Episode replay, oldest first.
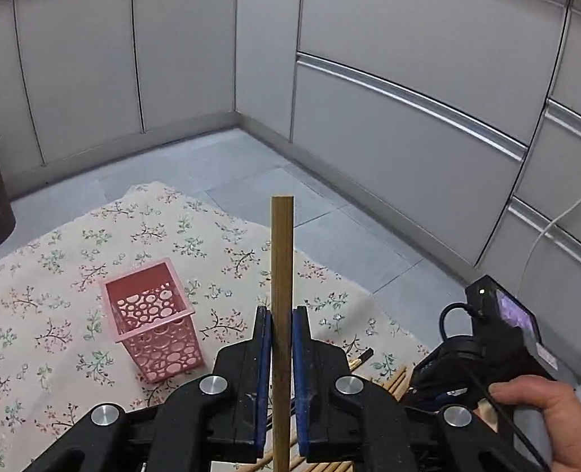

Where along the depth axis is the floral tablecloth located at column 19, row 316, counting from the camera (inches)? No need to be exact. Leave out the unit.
14
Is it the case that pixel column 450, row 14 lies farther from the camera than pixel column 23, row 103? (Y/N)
N.
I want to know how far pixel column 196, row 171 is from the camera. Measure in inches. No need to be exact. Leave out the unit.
46
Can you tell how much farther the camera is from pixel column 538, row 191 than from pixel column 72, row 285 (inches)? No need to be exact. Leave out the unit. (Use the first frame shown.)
6
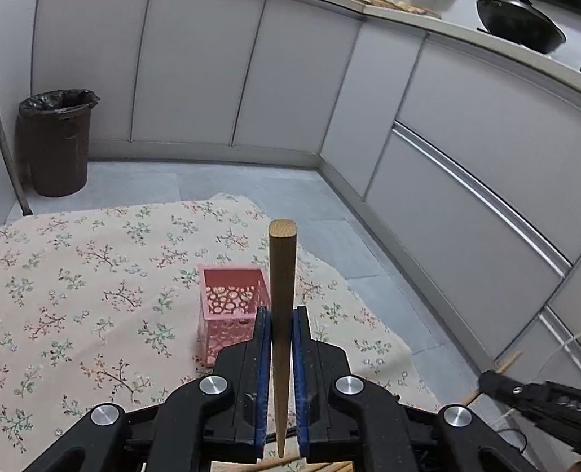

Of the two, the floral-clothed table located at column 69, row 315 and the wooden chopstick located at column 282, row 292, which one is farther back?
floral-clothed table
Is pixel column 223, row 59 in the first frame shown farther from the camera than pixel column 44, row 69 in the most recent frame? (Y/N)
Y.
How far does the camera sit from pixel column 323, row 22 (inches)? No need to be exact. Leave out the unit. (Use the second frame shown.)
45
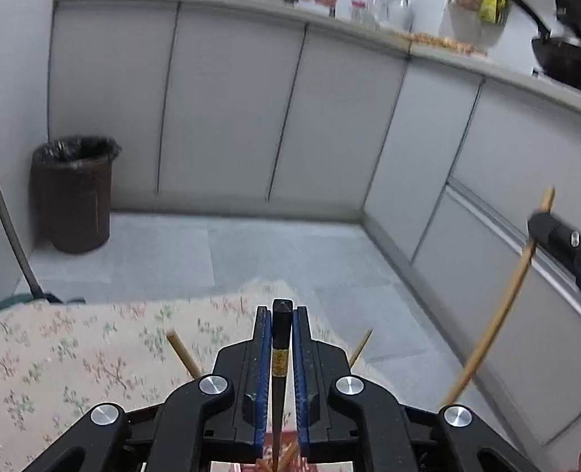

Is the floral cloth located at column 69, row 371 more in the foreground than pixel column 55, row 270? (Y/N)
Y.
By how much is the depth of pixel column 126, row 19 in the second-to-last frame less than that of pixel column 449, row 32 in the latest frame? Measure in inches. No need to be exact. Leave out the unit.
15
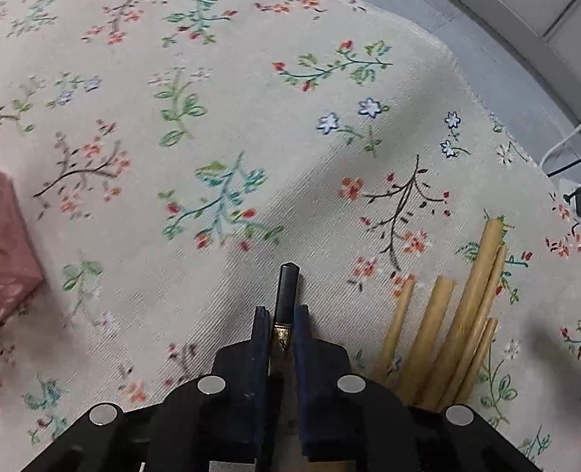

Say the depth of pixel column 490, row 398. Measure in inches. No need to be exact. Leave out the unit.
5
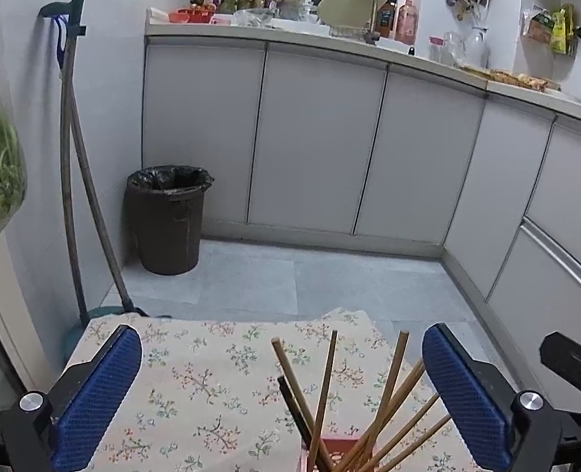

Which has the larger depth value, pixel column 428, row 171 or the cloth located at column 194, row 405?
pixel column 428, row 171
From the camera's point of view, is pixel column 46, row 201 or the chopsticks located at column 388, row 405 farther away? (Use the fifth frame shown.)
pixel column 46, row 201
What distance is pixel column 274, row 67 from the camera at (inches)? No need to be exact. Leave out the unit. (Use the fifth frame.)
40
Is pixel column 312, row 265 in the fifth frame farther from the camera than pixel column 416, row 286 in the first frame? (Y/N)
Y.
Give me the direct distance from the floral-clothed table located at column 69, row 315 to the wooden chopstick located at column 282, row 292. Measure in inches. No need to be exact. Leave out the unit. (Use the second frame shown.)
16
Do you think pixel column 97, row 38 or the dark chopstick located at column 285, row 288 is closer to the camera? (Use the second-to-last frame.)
dark chopstick located at column 285, row 288
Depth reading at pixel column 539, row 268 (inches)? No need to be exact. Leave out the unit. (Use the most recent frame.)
31
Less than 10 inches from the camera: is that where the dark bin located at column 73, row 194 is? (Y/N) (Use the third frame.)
N.
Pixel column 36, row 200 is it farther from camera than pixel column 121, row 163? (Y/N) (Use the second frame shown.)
N.
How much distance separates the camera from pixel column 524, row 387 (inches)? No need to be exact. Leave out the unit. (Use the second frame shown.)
7
